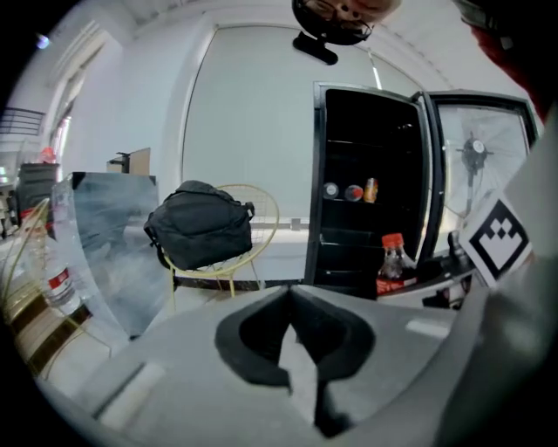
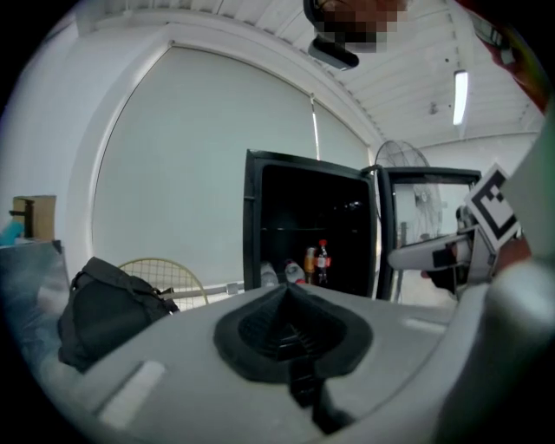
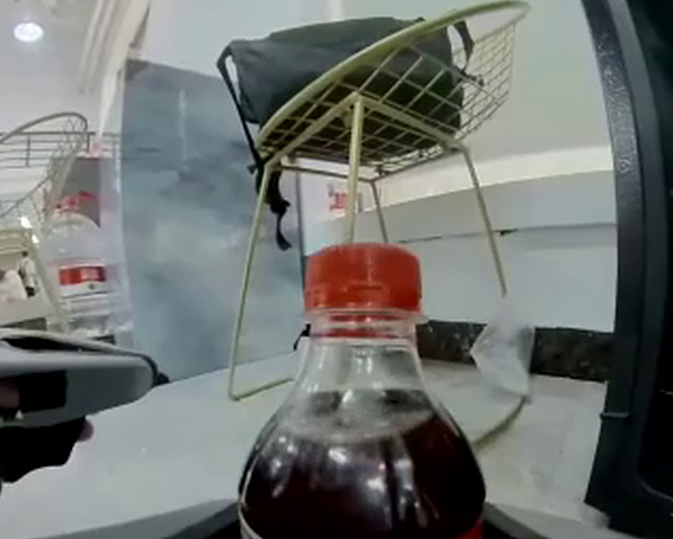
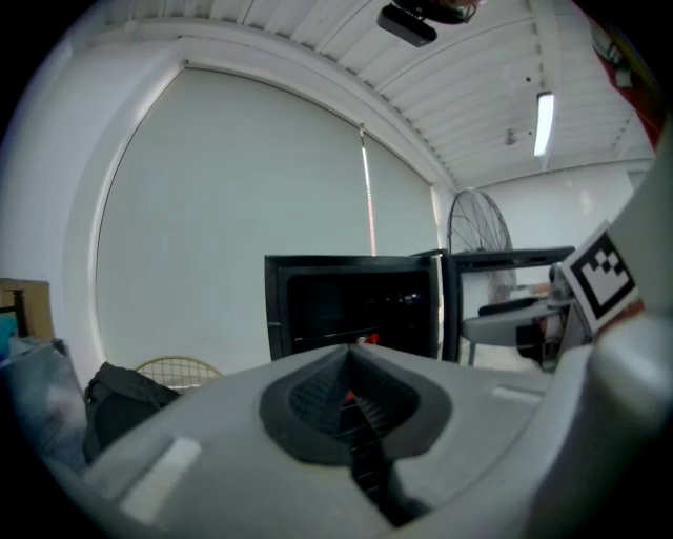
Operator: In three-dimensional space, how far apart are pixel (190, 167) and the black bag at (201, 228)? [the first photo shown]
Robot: 774 millimetres.
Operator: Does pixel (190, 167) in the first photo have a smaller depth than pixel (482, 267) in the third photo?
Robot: No.
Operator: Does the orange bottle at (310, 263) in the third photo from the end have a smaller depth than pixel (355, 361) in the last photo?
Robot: No.
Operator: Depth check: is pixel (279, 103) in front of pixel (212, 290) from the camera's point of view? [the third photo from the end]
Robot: No.
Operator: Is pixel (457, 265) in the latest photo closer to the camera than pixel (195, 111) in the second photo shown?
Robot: Yes.
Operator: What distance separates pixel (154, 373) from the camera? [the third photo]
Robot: 179 millimetres.
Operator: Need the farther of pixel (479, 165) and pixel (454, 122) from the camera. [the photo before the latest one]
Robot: Pixel (479, 165).
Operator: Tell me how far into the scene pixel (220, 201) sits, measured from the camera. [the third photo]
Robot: 872 millimetres.
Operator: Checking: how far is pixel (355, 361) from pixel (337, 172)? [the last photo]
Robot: 1361 millimetres.
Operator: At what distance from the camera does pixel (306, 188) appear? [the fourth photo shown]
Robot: 989 millimetres.
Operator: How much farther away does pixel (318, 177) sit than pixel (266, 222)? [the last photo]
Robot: 234 millimetres.
